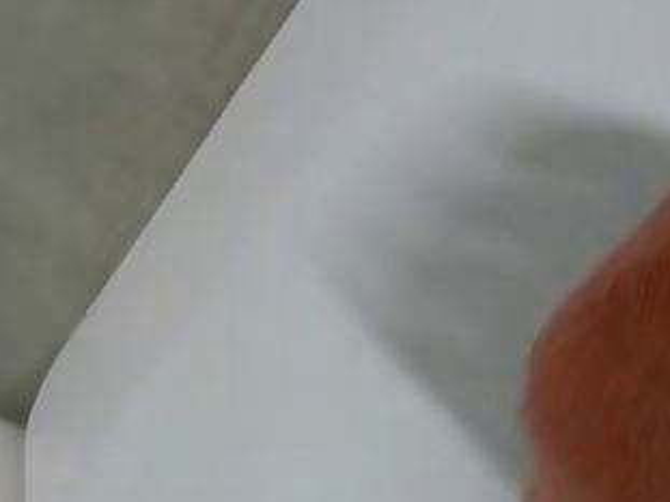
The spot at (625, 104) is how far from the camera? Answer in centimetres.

22.6

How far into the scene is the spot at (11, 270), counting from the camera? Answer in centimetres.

54.3

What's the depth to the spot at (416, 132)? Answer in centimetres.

31.3

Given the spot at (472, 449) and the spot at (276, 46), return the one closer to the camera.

spot at (472, 449)

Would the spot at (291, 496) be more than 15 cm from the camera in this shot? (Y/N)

Y.

